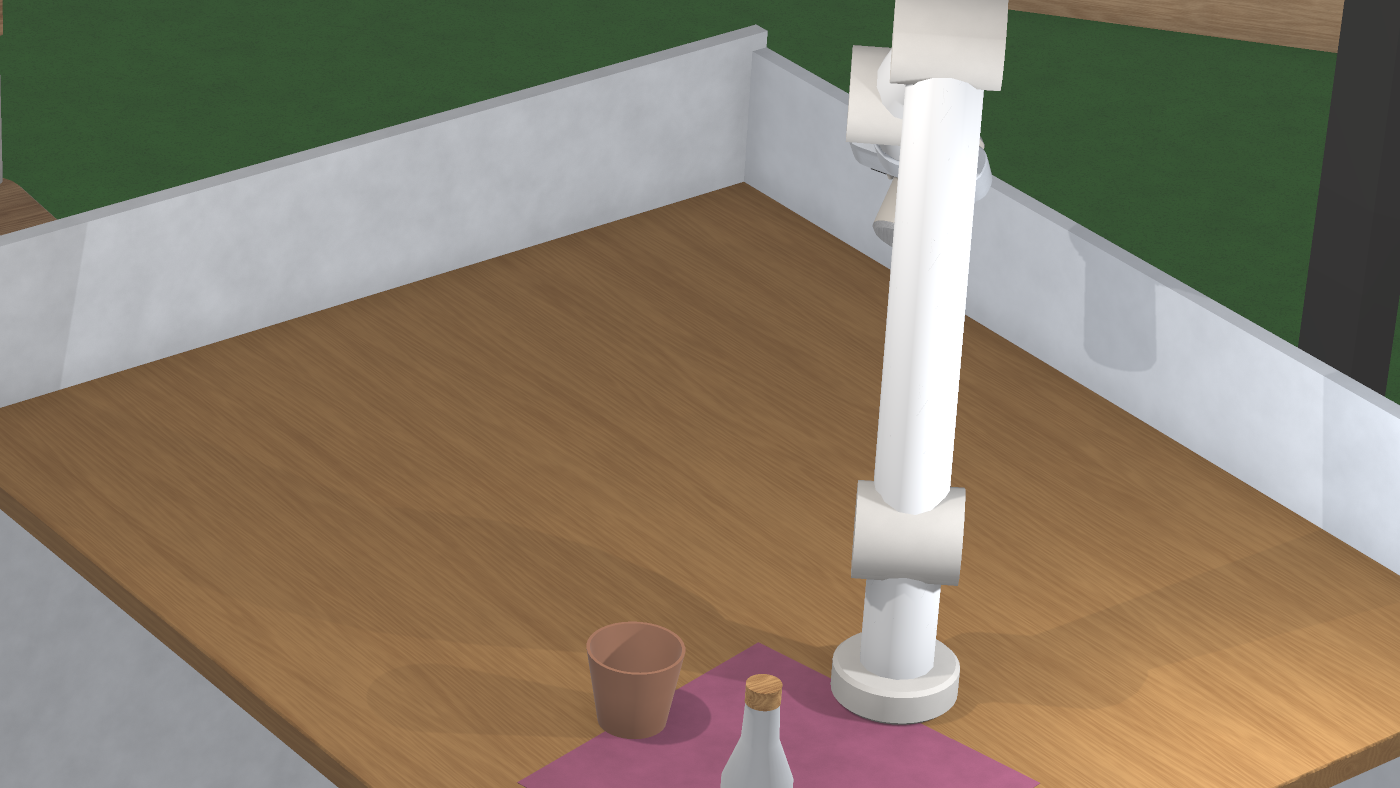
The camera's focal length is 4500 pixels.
Question: Any idea how wide the cup is?
A: 0.08 m
B: 0.04 m
Answer: A: 0.08 m

Question: How long is the cup physically?
A: 0.05 m
B: 0.11 m
C: 0.01 m
D: 0.03 m
Answer: B: 0.11 m

